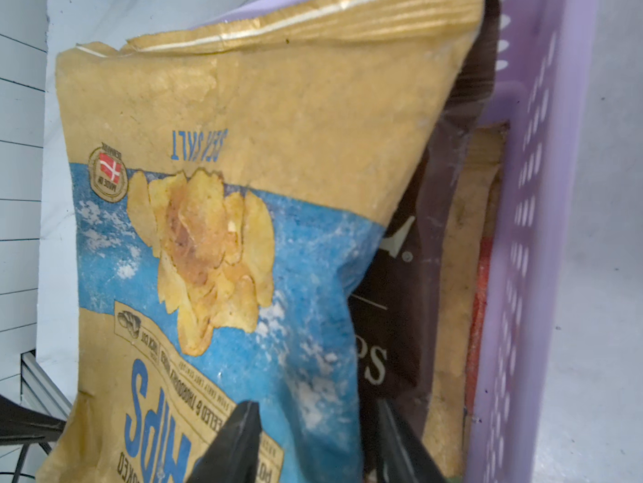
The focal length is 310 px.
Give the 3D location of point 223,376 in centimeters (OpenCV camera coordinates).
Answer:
(-4.0, 5.1, 12.4)

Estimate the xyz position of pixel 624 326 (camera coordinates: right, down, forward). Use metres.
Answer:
(0.133, 0.034, 0.136)

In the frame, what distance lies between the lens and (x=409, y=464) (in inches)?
2.71

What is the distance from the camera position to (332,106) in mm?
90

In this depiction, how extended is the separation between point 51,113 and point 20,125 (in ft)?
0.153

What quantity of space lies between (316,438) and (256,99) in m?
0.105

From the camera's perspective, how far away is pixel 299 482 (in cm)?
9.9

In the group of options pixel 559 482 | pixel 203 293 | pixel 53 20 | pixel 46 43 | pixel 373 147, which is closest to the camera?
pixel 373 147

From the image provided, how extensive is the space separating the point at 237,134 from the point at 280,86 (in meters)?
0.024

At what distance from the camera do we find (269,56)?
0.336ft

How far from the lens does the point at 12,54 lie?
1.411 ft

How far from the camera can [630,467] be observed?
0.137 metres

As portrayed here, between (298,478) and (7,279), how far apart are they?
0.629 meters

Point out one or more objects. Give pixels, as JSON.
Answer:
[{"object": "brown bag", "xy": [402, 252]}]

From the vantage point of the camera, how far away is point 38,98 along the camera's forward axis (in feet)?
1.517

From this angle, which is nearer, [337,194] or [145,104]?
[337,194]

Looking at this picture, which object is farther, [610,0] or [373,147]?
[610,0]

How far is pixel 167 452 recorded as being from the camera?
0.148 m
